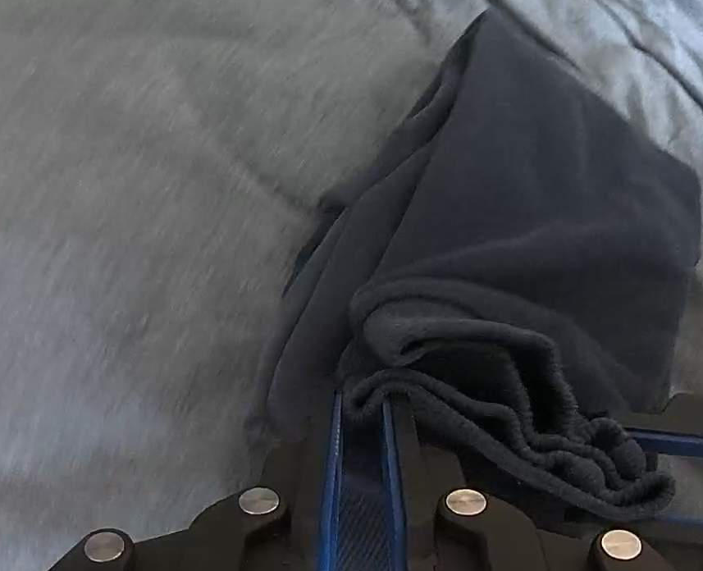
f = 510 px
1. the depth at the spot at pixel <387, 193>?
178 millimeters.
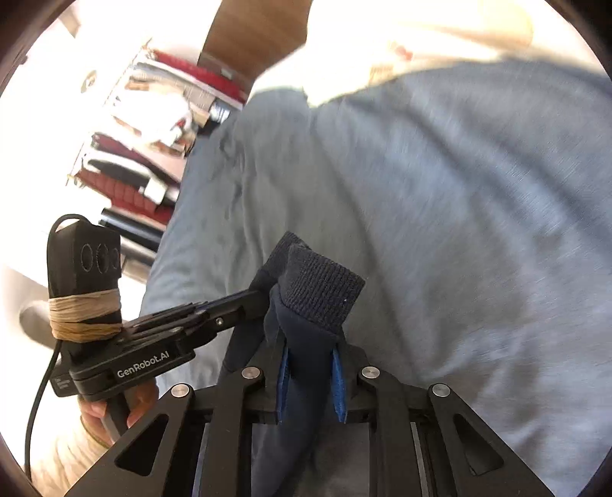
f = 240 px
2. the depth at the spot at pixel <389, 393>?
66 millimeters.
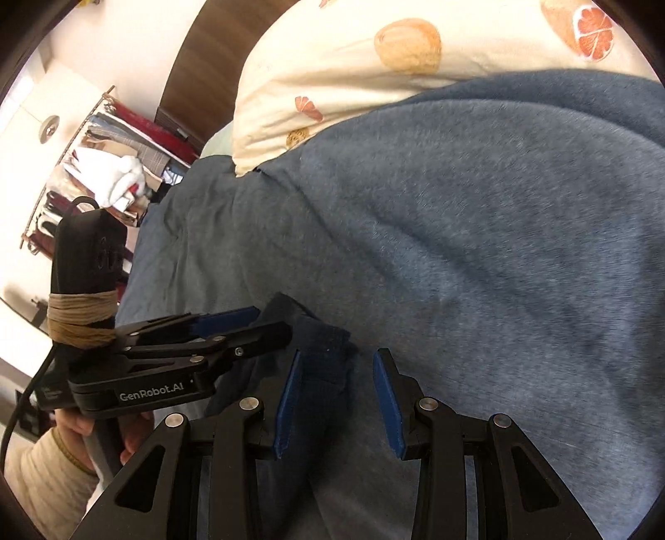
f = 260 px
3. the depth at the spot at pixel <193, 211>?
406 millimeters.
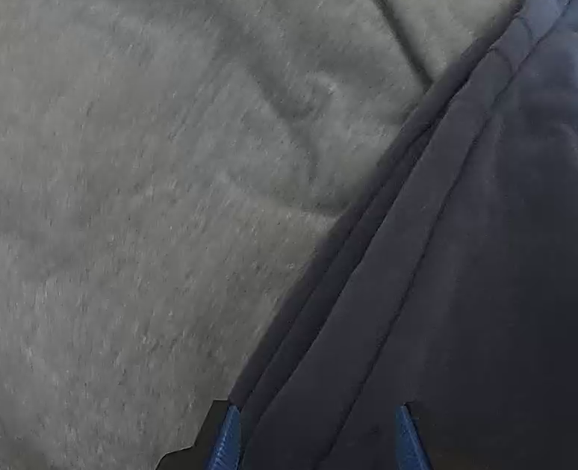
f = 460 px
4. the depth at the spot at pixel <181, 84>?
193 millimeters.
